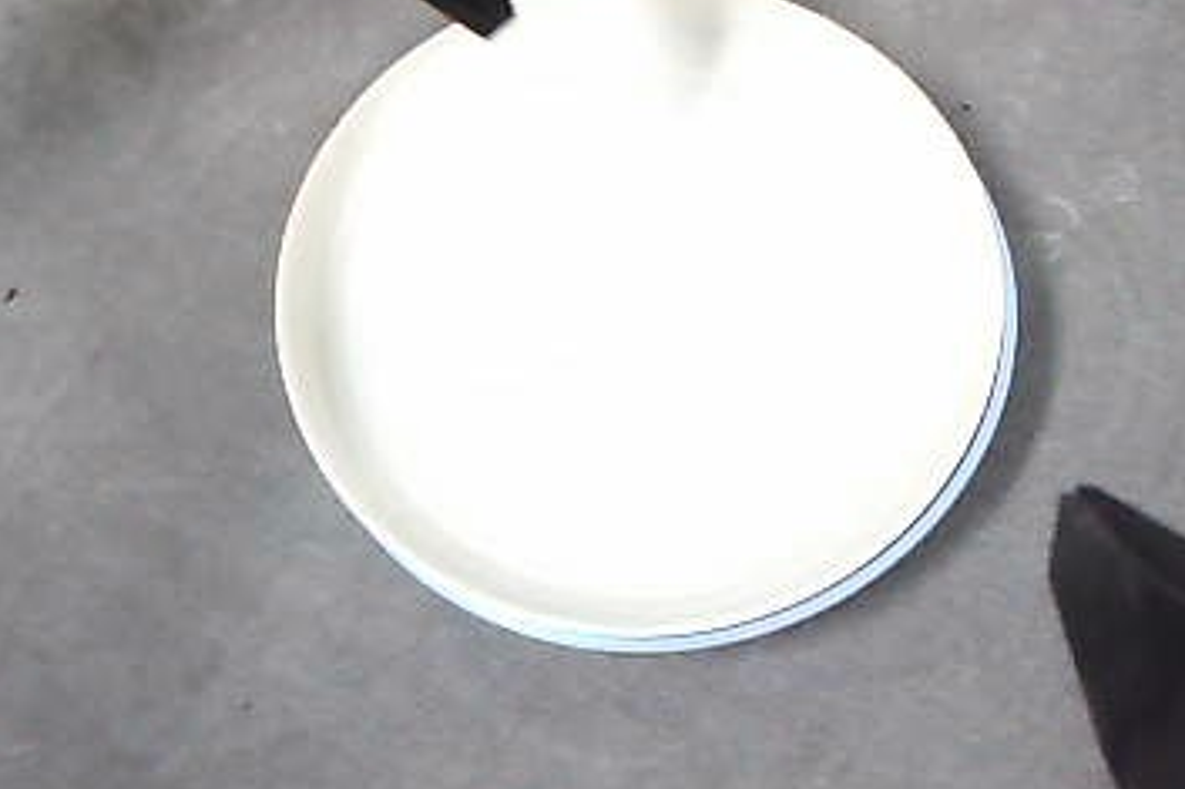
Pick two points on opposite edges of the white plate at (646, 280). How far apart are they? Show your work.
Real size ≈ 19.9 cm
Edge pixels: (326, 473), (963, 155)
Size in the image = √((963 - 326)² + (473 - 155)²) = 712 px
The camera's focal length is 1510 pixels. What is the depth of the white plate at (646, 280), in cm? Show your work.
Distance = focal length · real size / size in the image = 1510 · 19.9 / 712 = 42.2 cm
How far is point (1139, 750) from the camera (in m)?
0.107
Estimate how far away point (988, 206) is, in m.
0.418
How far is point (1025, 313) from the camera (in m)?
0.429
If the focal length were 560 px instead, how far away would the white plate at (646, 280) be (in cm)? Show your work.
Distance = focal length · real size / size in the image = 560 · 19.9 / 712 = 15.7 cm
